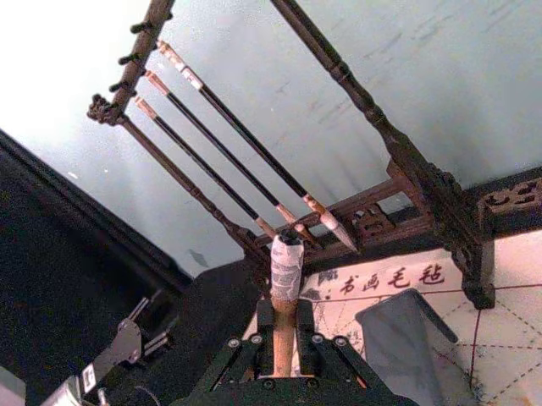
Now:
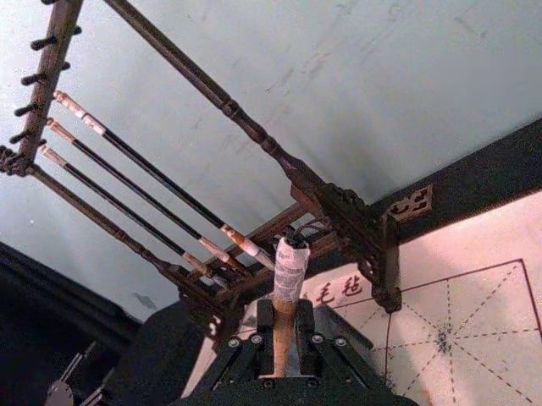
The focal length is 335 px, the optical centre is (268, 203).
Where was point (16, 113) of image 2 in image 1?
[120, 62]
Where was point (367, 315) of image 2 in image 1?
[449, 307]
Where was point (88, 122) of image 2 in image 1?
[187, 75]
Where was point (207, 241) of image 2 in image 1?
[284, 209]
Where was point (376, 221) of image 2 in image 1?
[471, 209]
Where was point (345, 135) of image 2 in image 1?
[446, 113]
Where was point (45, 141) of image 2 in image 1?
[136, 93]
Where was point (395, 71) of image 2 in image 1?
[528, 42]
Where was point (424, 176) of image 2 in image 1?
[531, 167]
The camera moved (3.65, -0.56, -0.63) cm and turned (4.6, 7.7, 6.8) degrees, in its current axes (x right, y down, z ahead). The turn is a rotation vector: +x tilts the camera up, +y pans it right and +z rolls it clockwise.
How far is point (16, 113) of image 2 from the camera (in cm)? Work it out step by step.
Match in image 1: (120, 62)
Lens distortion: small
With the camera's turn undone = (120, 62) rotated by (-4.6, -7.7, -6.8) degrees = (53, 105)
Disparity in x = 53 - 16 = 37 px
Pixels from centre = 53 - 268 = -215 px
Depth = (focal length * move right - pixels from centre * move ahead) / disparity = (335 * 3.65 - (-215) * (-0.63)) / 37 = (1222.75 - 135.45) / 37 = 1087.3 / 37 = 29.4 cm
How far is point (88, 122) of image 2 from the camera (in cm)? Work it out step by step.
Match in image 1: (187, 75)
Lens distortion: small
With the camera's turn undone = (187, 75) rotated by (-4.6, -7.7, -6.8) degrees = (127, 113)
Disparity in x = 127 - 88 = 39 px
Pixels from centre = 127 - 268 = -141 px
Depth = (focal length * move right - pixels from centre * move ahead) / disparity = (335 * 3.65 - (-141) * (-0.63)) / 39 = (1222.75 - 88.83) / 39 = 1133.92 / 39 = 29.1 cm
